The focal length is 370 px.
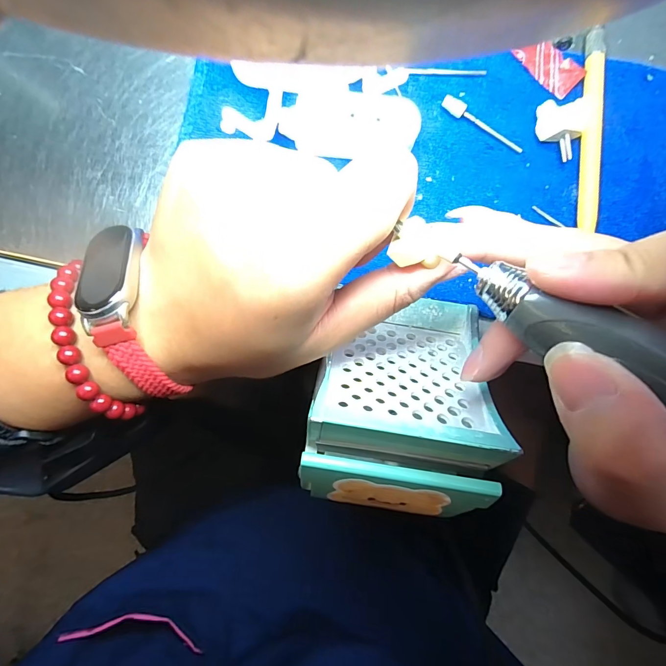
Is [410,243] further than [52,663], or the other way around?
[52,663]

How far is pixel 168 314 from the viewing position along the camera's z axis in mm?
136

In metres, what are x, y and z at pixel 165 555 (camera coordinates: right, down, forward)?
(-0.135, 0.178, 0.299)

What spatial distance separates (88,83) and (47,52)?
29 millimetres

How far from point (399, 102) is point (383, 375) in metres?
0.134

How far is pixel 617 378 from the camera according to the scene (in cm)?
9.0

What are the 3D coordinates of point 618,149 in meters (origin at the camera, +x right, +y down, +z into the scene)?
(0.152, -0.098, 0.198)

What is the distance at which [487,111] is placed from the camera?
20.0 cm

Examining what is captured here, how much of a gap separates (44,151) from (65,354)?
13.6 centimetres

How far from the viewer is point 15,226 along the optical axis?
20.4cm

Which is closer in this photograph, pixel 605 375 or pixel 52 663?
pixel 605 375

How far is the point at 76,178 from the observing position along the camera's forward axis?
0.670 feet

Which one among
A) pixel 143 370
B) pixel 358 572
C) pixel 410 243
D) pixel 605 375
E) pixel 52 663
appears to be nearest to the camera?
pixel 605 375

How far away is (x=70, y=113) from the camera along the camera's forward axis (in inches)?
8.05

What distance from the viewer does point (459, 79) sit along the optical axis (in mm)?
200

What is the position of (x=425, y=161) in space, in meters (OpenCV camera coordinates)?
(0.049, -0.091, 0.198)

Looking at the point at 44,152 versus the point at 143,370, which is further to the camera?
the point at 44,152

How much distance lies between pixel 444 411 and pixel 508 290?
61 millimetres

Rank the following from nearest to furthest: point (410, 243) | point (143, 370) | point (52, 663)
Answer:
point (410, 243) → point (143, 370) → point (52, 663)

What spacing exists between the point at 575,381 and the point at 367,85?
0.551 feet

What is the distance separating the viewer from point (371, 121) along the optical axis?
0.610 ft

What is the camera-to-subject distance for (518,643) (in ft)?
3.595

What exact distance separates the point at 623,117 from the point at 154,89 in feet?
0.832
